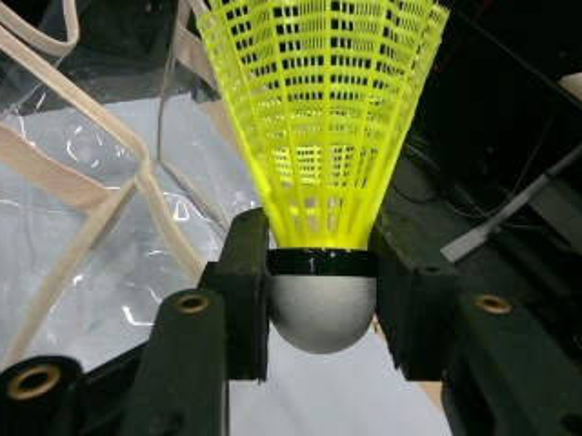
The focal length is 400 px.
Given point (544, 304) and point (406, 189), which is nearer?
point (544, 304)

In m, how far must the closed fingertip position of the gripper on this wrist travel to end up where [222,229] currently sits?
0.32

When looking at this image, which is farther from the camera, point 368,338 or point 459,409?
point 368,338

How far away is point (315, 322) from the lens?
8.6 cm

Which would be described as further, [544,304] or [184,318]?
[544,304]

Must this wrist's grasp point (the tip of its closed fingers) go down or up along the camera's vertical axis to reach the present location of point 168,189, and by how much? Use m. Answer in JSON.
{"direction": "up", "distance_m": 0.037}

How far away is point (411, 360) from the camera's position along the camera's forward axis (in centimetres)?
7.8

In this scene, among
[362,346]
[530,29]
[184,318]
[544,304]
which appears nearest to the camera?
[184,318]

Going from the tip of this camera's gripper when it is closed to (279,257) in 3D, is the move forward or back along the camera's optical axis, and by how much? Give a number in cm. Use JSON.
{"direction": "back", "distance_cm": 2.5}

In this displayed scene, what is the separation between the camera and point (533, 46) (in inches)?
48.70

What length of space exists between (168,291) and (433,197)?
1.48 m

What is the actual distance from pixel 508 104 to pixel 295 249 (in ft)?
5.39

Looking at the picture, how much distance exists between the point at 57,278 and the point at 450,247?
56.87 inches

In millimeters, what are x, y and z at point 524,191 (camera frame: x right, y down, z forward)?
(831, -94, 1408)

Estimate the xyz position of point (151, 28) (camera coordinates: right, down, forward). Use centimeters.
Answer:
(-12.3, -16.8, 34.6)

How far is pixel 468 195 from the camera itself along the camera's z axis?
1.72m

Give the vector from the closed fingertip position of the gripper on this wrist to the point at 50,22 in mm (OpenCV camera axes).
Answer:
(-178, -145, 163)

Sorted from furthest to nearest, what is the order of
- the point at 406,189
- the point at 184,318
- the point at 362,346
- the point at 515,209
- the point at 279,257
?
1. the point at 406,189
2. the point at 515,209
3. the point at 362,346
4. the point at 279,257
5. the point at 184,318

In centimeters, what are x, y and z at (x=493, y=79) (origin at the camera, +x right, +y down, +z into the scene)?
(75.7, -52.0, 147.5)

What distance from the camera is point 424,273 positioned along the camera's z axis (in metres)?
0.07

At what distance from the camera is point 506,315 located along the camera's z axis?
66 millimetres

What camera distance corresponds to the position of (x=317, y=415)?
13.28 inches

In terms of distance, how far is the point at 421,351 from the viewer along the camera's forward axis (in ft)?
0.25

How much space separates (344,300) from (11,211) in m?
0.37

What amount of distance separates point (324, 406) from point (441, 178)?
1.56 meters

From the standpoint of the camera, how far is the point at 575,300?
0.98 metres

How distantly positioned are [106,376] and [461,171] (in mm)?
1937
